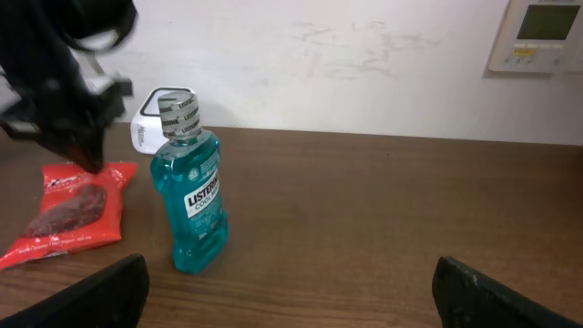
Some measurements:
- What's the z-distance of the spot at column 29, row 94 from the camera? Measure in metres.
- roughly 0.28m
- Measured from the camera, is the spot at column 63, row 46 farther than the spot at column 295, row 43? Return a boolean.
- false
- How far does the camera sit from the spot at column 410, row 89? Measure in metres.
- roughly 0.58m
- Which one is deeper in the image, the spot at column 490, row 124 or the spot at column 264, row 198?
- the spot at column 490, row 124
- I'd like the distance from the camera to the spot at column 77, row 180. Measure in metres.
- roughly 0.37m
